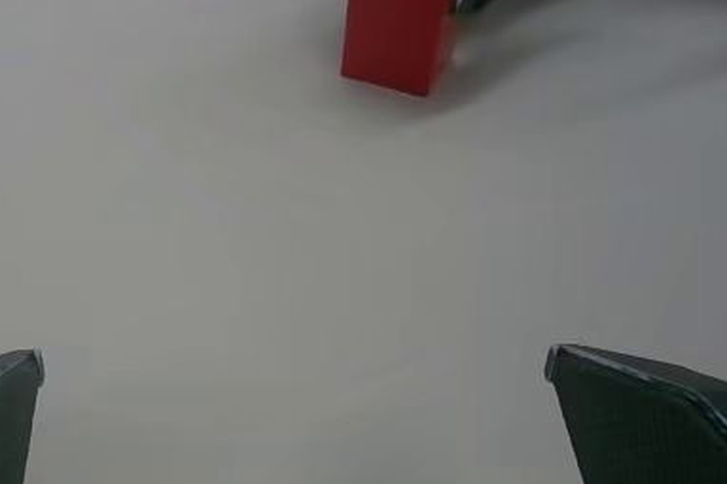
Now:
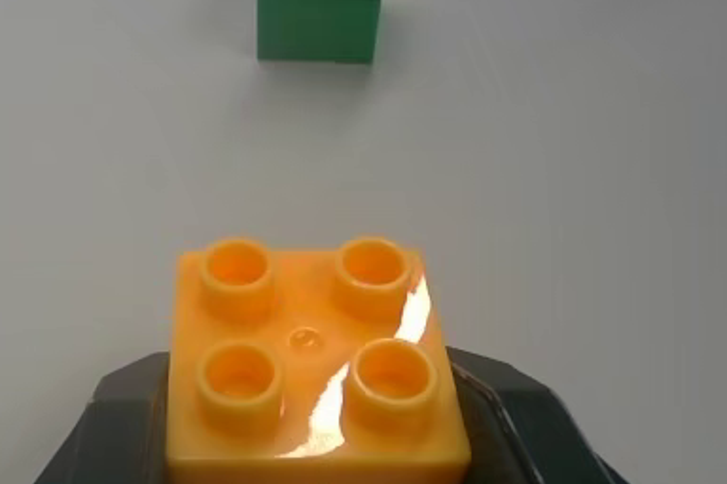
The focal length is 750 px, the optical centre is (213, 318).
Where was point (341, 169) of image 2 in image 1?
[259, 283]
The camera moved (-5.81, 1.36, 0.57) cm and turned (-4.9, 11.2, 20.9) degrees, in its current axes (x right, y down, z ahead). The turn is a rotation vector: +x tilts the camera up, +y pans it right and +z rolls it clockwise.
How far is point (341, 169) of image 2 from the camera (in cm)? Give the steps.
In image 1: (259, 283)
Lens distortion: small
Without the rotation = (259, 283) rotated by (4.9, -11.2, -20.9) degrees = (87, 231)
Disparity in x = 87 - 341 = -254 px
Pixels from centre = 87 - 213 = -126 px
Depth = (focal length * move right - pixels from centre * move ahead) / disparity = (750 * (-5.81) - (-126) * 0.57) / (-254) = (-4357.5 - (-71.82)) / (-254) = -4285.68 / (-254) = 16.9 cm
